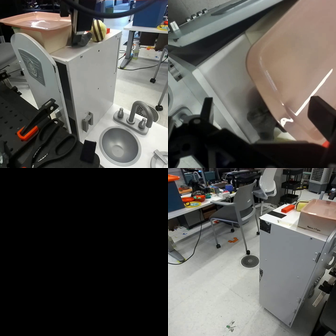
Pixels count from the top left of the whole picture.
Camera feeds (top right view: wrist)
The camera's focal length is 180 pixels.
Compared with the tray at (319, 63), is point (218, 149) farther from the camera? No.
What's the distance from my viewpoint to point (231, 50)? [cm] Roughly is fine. 20 cm, roughly.
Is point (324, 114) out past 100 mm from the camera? Yes.
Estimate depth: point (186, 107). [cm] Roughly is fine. Point (186, 107) sits about 55 cm away.
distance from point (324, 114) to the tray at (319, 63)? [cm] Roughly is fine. It's about 6 cm.
